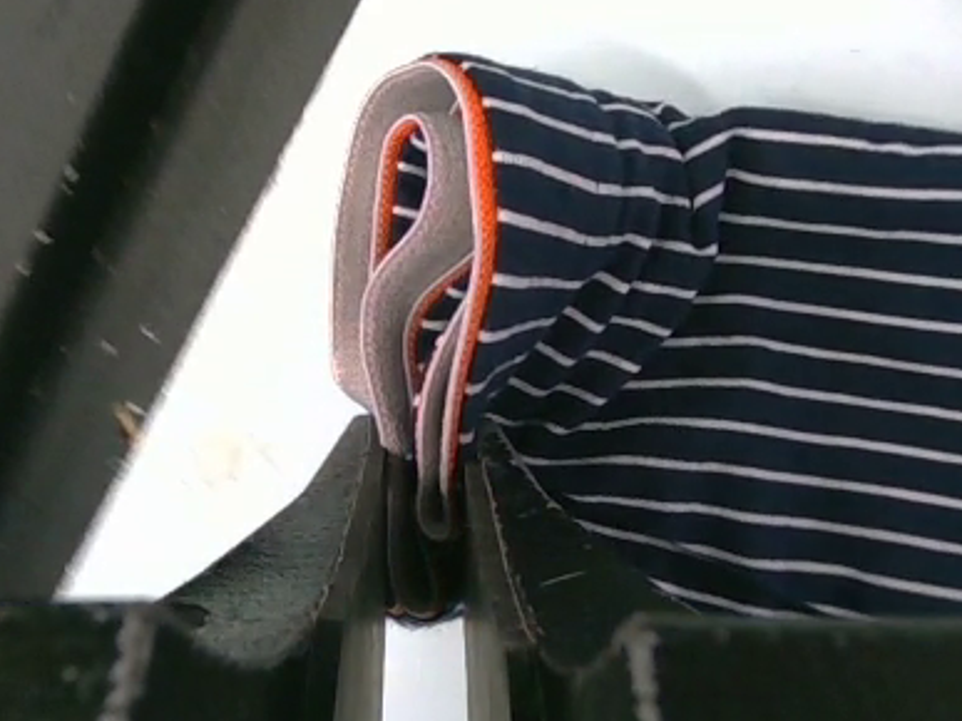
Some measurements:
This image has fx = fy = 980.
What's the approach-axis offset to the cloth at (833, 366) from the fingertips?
7 mm.
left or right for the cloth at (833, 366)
Right.
